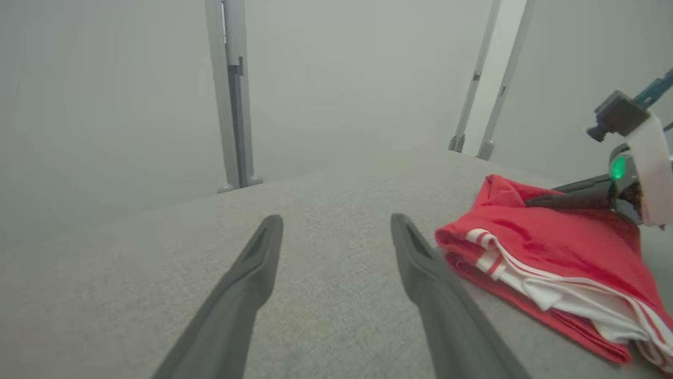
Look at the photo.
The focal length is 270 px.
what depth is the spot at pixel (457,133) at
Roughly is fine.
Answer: roughly 1146 mm
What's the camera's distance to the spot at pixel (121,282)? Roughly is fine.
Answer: roughly 201 mm
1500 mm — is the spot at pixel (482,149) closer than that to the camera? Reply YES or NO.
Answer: YES
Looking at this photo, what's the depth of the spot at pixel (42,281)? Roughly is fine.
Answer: roughly 200 mm
